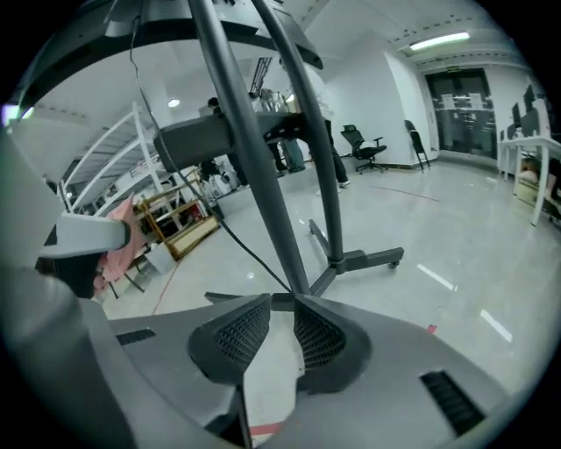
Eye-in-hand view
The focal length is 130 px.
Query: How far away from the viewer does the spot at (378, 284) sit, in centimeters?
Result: The camera is 45.3 centimeters from the spot at (378, 284).
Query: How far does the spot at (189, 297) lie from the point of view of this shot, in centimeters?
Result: Approximately 67.5 centimeters.
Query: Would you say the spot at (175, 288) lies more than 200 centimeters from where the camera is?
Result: no
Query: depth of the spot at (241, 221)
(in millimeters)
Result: I'd estimate 1641 millimeters.
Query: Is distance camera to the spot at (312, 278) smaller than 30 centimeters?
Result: no
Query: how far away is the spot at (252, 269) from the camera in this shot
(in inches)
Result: It's roughly 30.6 inches from the lens.
